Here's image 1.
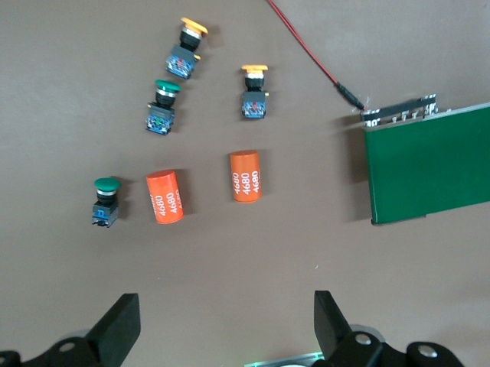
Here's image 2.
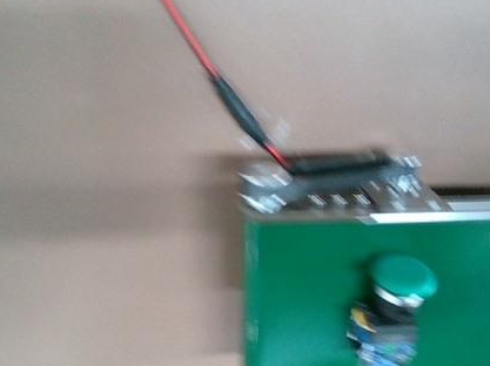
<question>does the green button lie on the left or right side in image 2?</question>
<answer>right</answer>
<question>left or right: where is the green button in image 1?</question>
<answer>left</answer>
